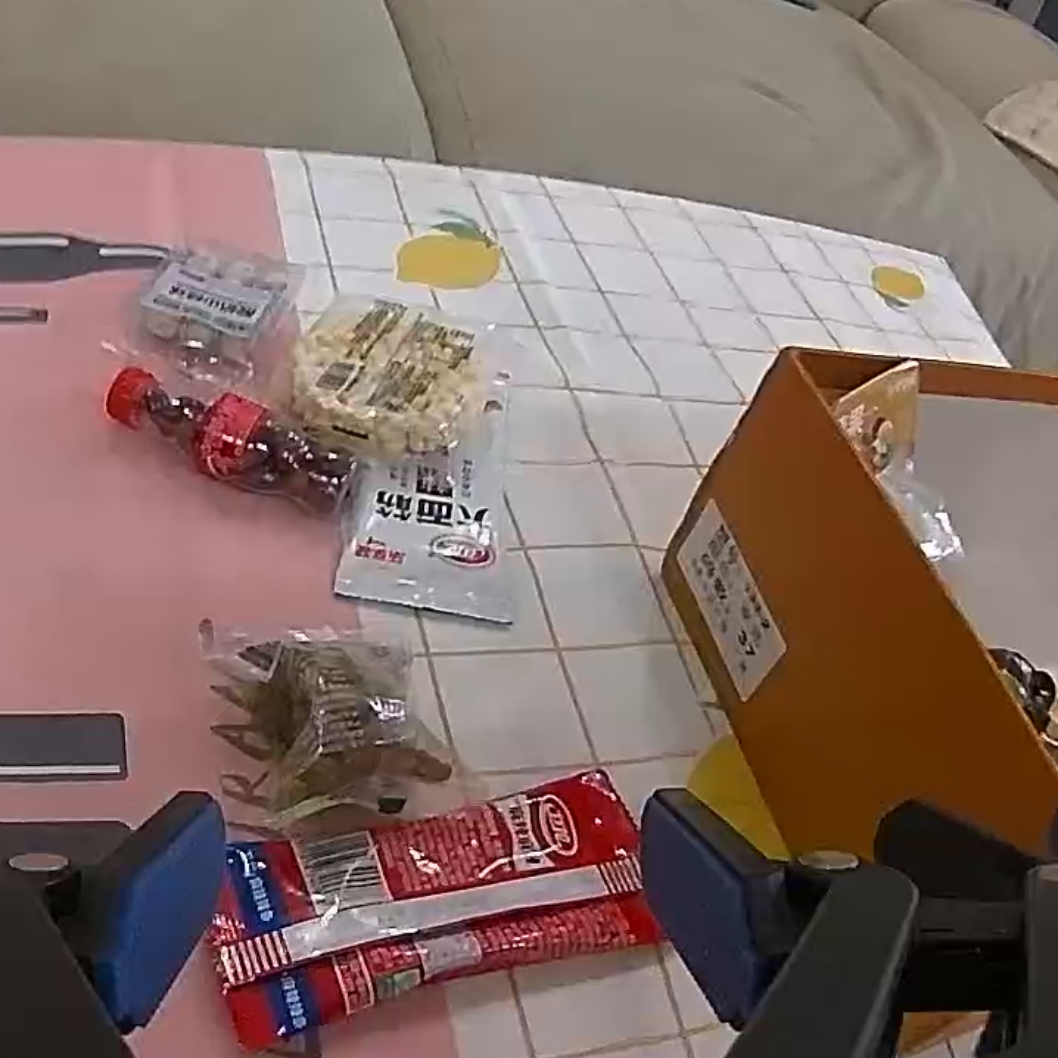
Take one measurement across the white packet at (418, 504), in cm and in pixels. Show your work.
Actual size ~ 5.8 cm
Opposite edges: (350, 506), (503, 502)
Size in pixels = sqrt((503 - 350)**2 + (506 - 502)**2) = 153 px
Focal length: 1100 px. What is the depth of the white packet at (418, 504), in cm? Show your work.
Depth = focal length * actual size / size in pixels = 1100 * 5.8 / 153 = 41.7 cm
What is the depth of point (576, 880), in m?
0.31
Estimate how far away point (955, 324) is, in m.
0.66
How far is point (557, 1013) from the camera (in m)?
0.29
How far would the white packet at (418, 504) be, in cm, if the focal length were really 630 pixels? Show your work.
Depth = focal length * actual size / size in pixels = 630 * 5.8 / 153 = 23.9 cm
